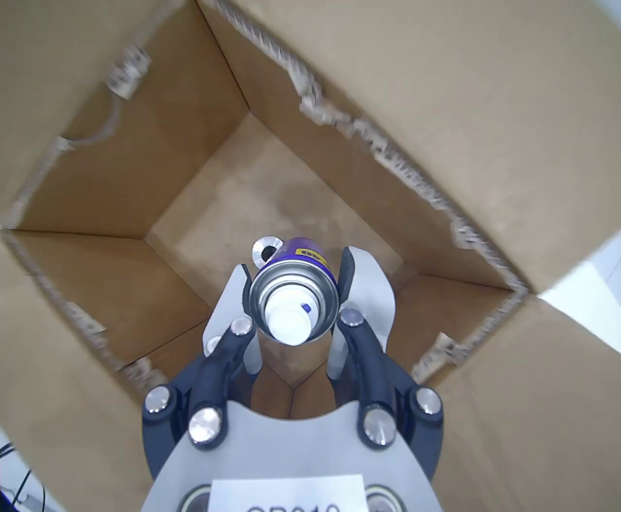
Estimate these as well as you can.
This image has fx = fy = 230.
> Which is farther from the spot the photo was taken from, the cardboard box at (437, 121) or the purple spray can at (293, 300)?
That's the cardboard box.
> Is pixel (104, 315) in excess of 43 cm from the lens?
nope
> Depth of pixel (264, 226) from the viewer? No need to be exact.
Pixel (264, 226) sits about 29 cm away.
